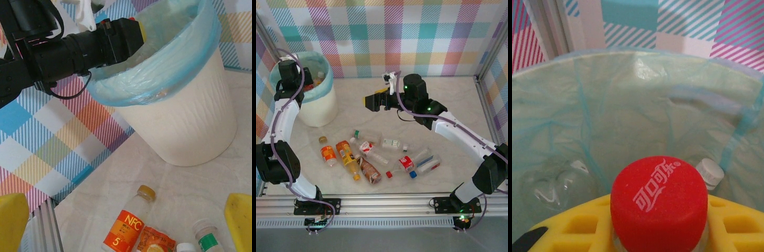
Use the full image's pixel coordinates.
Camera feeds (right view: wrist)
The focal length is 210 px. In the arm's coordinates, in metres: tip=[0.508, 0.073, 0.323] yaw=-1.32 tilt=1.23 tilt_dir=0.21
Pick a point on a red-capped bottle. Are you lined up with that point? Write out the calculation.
Red-capped bottle: pixel (658, 201)
Going straight down, the gripper lands at: (661, 204)
Error right in the image: about -0.005 m
Error up in the image: about -0.014 m
Image right, in the arm's axes = (cos(yaw), sin(yaw)) = (cos(-1.32), sin(-1.32)) = (0.248, -0.969)
Image up, in the arm's axes = (-sin(yaw), cos(yaw)) = (0.969, 0.248)
Move = error right * image right + error up * image up = -0.005 * (0.248, -0.969) + (-0.014) * (0.969, 0.248) = (-0.015, 0.001) m
New position = tip + move = (0.508, 0.073) + (-0.015, 0.001) = (0.493, 0.074) m
Length of the move = sqrt((-0.015)^2 + 0.001^2) = 0.015 m
Lined up (within 0.02 m)? 0.015 < 0.02, so yes
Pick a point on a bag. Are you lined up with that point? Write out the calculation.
Bag: pixel (652, 105)
Going straight down, the gripper lands at: (661, 204)
Error right in the image: about -0.003 m
Error up in the image: about 0.122 m
Image right, in the arm's axes = (cos(yaw), sin(yaw)) = (cos(-1.32), sin(-1.32)) = (0.248, -0.969)
Image up, in the arm's axes = (-sin(yaw), cos(yaw)) = (0.969, 0.248)
Move = error right * image right + error up * image up = -0.003 * (0.248, -0.969) + 0.122 * (0.969, 0.248) = (0.117, 0.033) m
New position = tip + move = (0.508, 0.073) + (0.117, 0.033) = (0.625, 0.106) m
Length of the move = sqrt(0.117^2 + 0.033^2) = 0.122 m
Lined up (within 0.02 m)? 0.122 >= 0.02, so no
